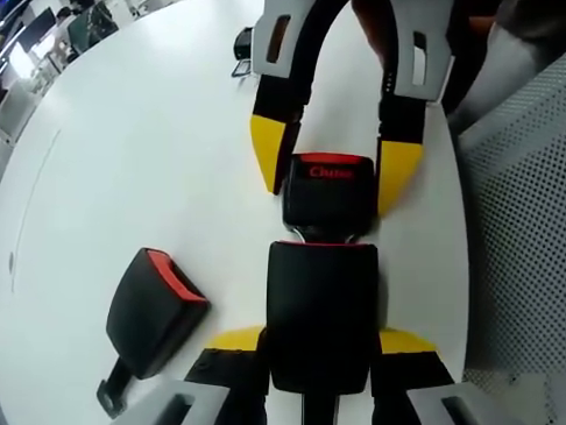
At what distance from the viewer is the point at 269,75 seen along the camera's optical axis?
0.113m

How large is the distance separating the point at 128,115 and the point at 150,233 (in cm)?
15.8

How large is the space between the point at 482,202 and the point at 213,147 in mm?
205

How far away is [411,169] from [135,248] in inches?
7.46

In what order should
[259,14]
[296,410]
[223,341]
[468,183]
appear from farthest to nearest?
[259,14], [468,183], [296,410], [223,341]

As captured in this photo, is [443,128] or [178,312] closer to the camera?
[178,312]

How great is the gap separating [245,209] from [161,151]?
0.101m

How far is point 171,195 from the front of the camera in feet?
0.563

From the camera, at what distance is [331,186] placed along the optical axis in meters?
0.126

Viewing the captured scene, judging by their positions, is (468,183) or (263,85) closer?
(263,85)

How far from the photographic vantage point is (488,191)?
5.03 inches

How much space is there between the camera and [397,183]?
117mm

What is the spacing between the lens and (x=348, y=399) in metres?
0.105

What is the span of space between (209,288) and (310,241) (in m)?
0.069

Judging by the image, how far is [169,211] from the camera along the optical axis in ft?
0.547

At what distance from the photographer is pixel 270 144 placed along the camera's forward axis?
5.12 inches

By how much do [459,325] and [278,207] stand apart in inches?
5.29

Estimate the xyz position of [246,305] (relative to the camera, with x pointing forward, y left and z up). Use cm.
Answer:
(13.5, 2.2, -5.4)

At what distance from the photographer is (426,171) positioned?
146 millimetres

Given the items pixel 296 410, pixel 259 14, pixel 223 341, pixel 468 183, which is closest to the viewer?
pixel 223 341

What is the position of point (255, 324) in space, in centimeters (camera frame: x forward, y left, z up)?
(13.0, 1.7, -6.3)

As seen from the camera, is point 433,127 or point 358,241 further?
point 433,127

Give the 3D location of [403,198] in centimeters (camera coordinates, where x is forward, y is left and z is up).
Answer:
(14.2, -7.5, 0.9)
